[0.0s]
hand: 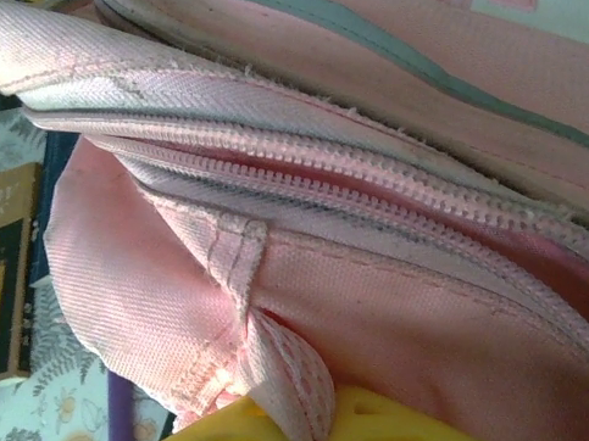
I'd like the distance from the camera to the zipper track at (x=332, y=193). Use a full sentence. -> As far as I can tell, the zipper track at (x=332, y=193) is 8.5 cm from the camera.
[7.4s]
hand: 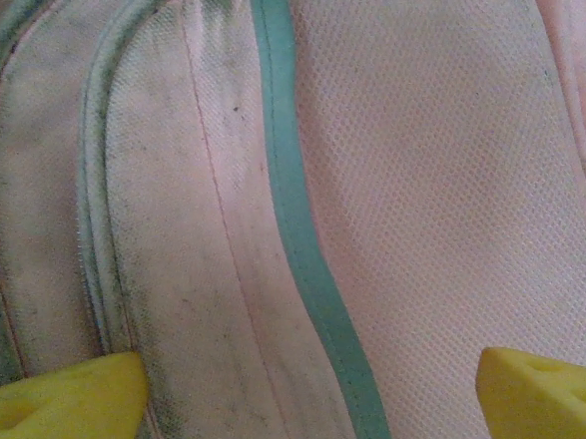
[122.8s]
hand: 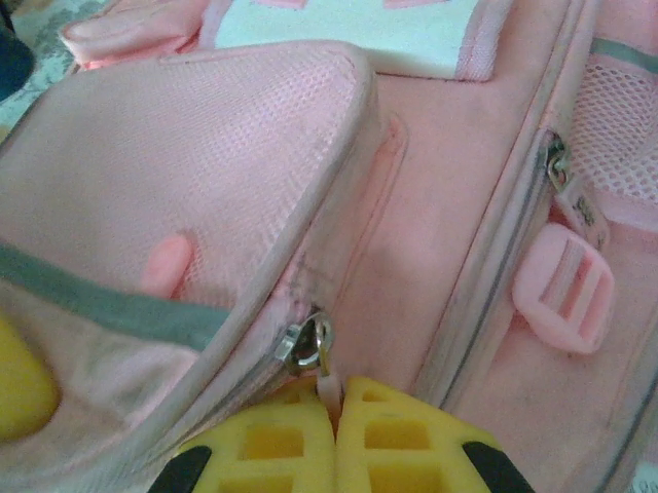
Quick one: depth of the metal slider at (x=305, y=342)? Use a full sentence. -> In this image, the depth of the metal slider at (x=305, y=342) is roughly 7.8 cm.
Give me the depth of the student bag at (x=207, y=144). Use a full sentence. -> The student bag at (x=207, y=144) has a depth from the camera of 11.2 cm.
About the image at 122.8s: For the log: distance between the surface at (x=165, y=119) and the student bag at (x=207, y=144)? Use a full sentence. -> The estimated distance from the student bag at (x=207, y=144) to the surface at (x=165, y=119) is 2.3 cm.
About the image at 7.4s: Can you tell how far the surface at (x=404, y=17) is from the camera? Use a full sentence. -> The camera depth at the surface at (x=404, y=17) is 10.5 cm.
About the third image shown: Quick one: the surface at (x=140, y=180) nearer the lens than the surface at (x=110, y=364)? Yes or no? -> no
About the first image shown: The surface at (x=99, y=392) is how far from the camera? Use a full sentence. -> The camera depth at the surface at (x=99, y=392) is 34.4 cm.
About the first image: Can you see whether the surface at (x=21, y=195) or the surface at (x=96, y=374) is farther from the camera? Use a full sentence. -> From the camera's viewpoint, the farther of the surface at (x=21, y=195) and the surface at (x=96, y=374) is the surface at (x=21, y=195).
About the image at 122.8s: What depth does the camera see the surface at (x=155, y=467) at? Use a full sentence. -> Along the camera's viewing axis, the surface at (x=155, y=467) is 7.4 cm out.
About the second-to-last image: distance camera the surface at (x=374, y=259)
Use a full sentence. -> From where the picture was taken, the surface at (x=374, y=259) is about 10.5 cm away.
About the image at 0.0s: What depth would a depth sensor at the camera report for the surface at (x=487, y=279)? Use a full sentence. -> From where the picture was taken, the surface at (x=487, y=279) is about 8.3 cm away.
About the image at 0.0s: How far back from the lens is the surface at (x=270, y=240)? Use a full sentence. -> The distance between the lens and the surface at (x=270, y=240) is 8.5 cm.
